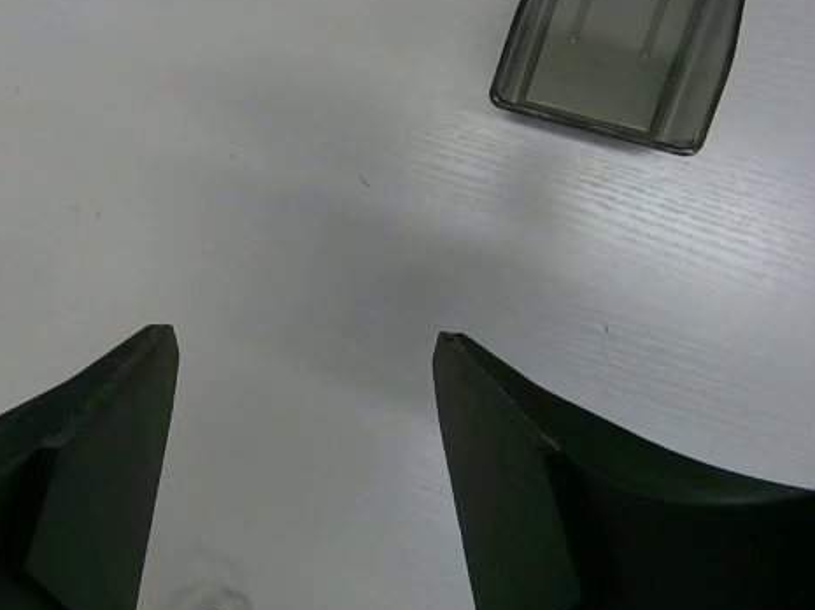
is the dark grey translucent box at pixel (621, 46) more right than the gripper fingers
Yes
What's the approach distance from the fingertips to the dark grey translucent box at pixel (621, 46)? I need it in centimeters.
19.3 cm
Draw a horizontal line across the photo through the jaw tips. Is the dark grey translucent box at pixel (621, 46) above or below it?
Above
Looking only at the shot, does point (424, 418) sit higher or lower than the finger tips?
Lower
